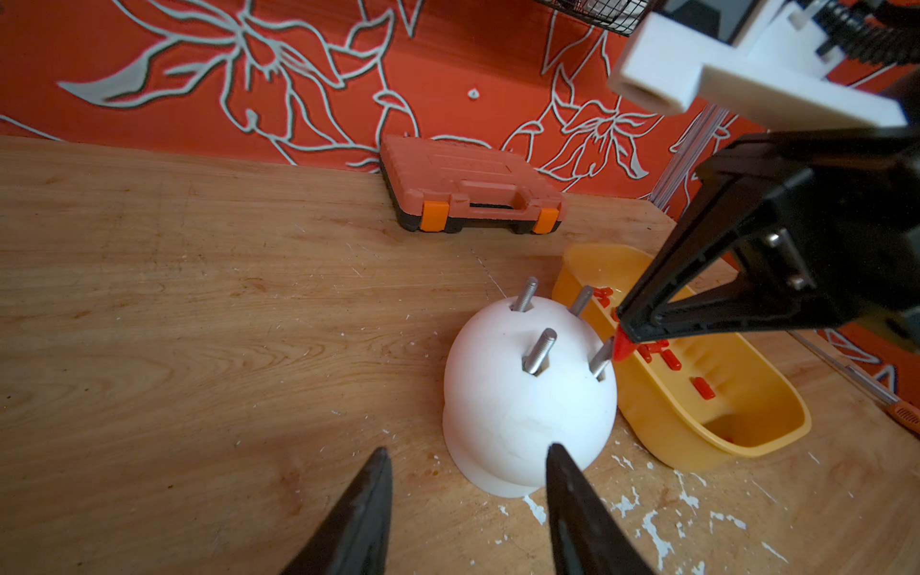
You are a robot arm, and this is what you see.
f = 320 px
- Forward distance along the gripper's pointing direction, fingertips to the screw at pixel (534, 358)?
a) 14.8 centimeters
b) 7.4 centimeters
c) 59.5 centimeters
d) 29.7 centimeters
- b
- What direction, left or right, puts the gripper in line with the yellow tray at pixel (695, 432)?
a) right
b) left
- a
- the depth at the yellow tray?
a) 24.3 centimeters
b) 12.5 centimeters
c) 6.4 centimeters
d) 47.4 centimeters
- a
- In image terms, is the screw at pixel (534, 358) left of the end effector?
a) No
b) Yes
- a
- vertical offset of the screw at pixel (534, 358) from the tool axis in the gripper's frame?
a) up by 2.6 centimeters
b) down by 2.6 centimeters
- b
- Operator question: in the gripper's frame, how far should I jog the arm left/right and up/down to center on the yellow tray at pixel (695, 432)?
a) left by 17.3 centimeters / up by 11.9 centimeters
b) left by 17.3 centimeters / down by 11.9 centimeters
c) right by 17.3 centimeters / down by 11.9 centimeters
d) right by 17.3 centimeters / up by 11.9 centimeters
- c
